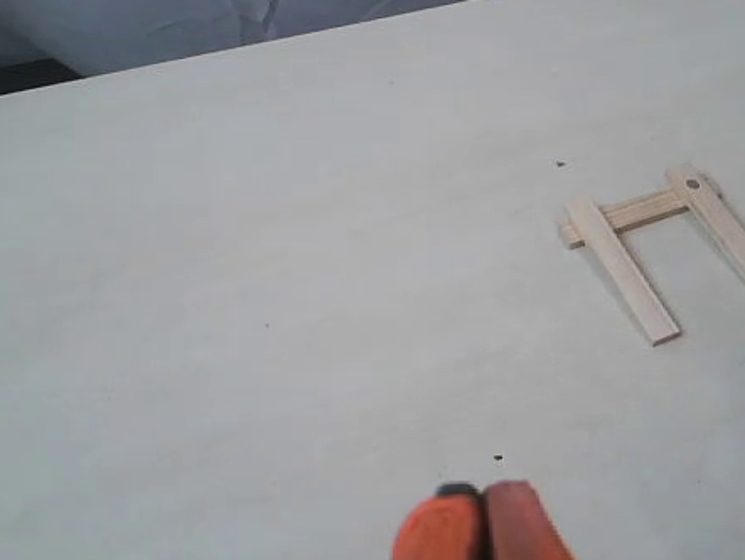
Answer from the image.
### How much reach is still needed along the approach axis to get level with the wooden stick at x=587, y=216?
Around 41.8 centimetres

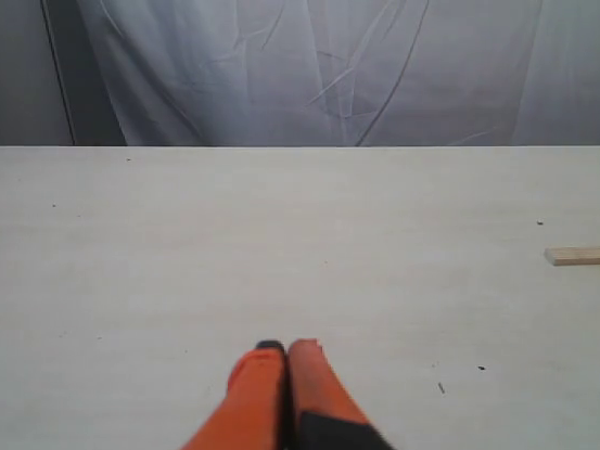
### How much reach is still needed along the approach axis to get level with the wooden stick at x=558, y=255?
Around 33.5 centimetres

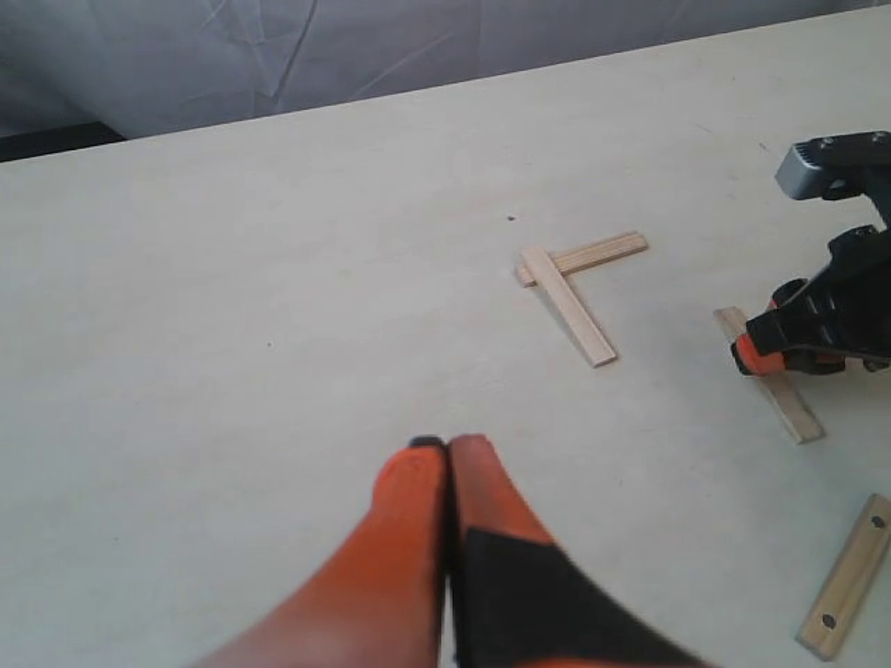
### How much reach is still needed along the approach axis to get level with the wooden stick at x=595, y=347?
Around 34.8 centimetres

